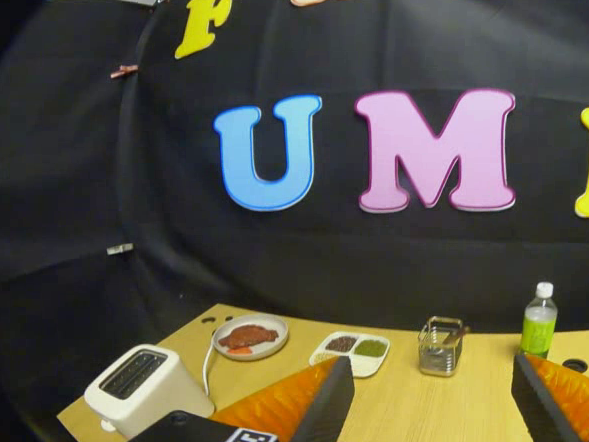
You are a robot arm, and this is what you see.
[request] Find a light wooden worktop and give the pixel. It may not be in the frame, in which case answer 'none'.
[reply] column 426, row 424
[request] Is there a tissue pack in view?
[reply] no
